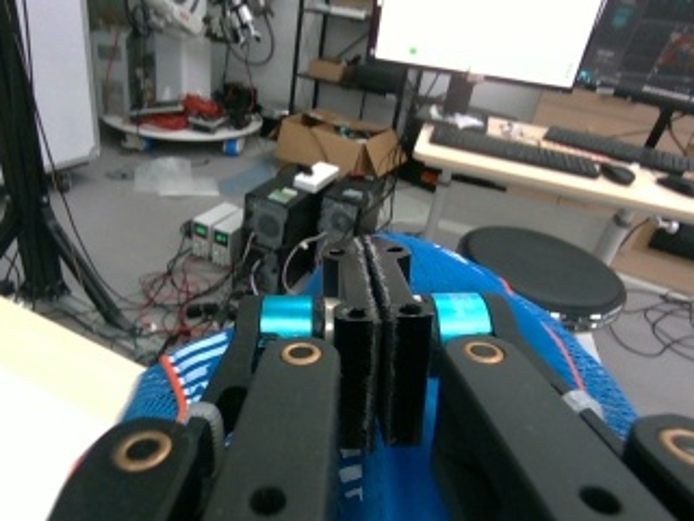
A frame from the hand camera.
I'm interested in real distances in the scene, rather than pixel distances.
What distance separates the point at (x=669, y=207) from the point at (x=157, y=341)?
Answer:
Best guess: 1.371 metres.
Find the distance between the point at (x=450, y=472) and the camera.
Answer:
The camera is 0.074 metres from the point at (x=450, y=472).
Camera-wise, the point at (x=157, y=341) or the point at (x=669, y=207), which is closer?
Answer:
Should be the point at (x=669, y=207).
I want to know how far the point at (x=252, y=305) is from the camera.
Answer:
The point at (x=252, y=305) sits about 0.095 metres away.
